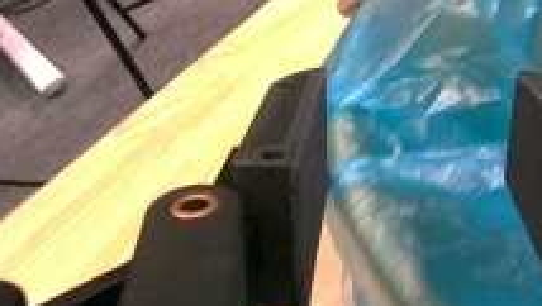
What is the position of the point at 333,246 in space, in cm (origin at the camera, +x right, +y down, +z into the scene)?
(4.2, 6.1, 36.6)

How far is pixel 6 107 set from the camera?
63.30 inches

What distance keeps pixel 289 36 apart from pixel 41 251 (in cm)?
25.9

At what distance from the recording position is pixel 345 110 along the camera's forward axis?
172 mm

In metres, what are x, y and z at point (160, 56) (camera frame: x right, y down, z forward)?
(-0.290, -0.263, 1.546)

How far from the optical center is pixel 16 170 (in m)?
1.45

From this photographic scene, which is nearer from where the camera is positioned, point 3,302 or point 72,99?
point 3,302

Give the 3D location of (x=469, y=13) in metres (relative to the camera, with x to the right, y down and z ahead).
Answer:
(0.074, -0.052, 0.192)

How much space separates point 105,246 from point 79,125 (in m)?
1.12

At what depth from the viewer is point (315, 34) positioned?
492mm

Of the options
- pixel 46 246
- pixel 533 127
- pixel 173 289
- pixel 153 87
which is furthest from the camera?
pixel 153 87

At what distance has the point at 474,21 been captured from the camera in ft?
0.63

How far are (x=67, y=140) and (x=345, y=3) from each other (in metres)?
1.11

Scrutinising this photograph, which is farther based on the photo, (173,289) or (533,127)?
(533,127)

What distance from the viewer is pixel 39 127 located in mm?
1521

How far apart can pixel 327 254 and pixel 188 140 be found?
162 mm

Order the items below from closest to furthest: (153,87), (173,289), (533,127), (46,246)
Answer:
(173,289) < (533,127) < (46,246) < (153,87)

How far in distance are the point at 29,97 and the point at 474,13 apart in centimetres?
158.4

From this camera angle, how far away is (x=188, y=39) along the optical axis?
1.55 meters

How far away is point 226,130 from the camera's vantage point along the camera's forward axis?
0.46m

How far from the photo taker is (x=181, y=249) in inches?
2.62

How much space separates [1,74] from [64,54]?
7.31 inches
